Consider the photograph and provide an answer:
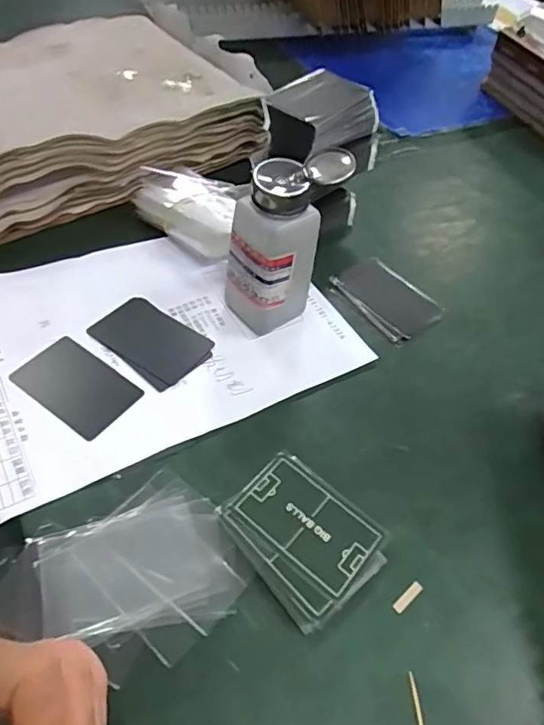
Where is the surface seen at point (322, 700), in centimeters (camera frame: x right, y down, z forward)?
(2.6, 17.7, 28.1)

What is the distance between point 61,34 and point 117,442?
1.721 ft

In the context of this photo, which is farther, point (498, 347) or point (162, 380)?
point (498, 347)

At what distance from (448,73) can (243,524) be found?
78.0cm

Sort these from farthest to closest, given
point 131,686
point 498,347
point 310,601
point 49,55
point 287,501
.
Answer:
point 49,55 > point 498,347 > point 287,501 > point 310,601 > point 131,686

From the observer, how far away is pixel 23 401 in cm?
37.2

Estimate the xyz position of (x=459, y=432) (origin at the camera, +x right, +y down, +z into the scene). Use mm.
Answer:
(136, 51, 388)

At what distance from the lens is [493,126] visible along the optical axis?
72.8 centimetres

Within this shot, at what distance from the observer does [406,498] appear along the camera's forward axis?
353mm

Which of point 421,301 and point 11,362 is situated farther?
point 421,301

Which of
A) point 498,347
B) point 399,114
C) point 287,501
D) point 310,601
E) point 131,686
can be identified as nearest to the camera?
point 131,686

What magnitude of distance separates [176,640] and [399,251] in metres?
0.389

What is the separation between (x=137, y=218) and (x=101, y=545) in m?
0.319

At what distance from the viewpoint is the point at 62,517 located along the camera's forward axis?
0.325 metres

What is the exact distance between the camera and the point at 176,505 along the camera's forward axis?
1.102 feet

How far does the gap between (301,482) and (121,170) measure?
0.345 meters

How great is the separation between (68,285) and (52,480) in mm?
182

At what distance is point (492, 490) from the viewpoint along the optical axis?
36.2 cm

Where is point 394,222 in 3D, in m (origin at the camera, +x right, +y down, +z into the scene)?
(0.125, -0.143, 0.544)

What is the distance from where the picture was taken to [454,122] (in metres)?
0.721

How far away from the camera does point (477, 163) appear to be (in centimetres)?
65.6

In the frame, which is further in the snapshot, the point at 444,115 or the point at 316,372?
the point at 444,115

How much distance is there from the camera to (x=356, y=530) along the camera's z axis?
1.087 feet
